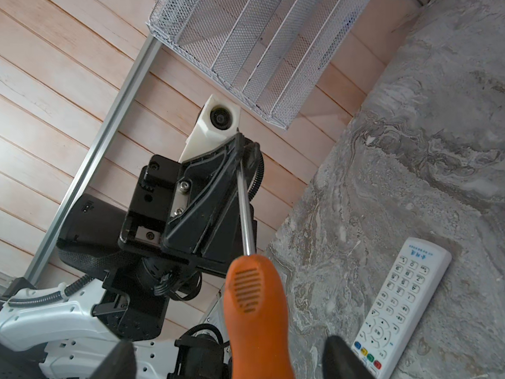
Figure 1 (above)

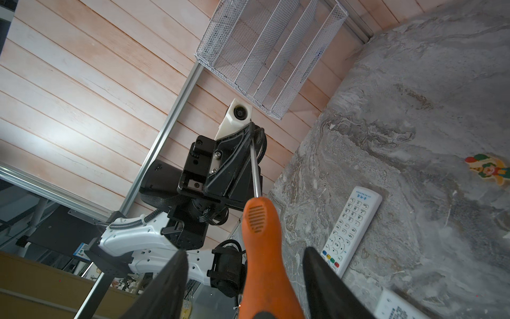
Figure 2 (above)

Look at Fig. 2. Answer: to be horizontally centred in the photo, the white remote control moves left.
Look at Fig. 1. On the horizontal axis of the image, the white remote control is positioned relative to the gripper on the right.
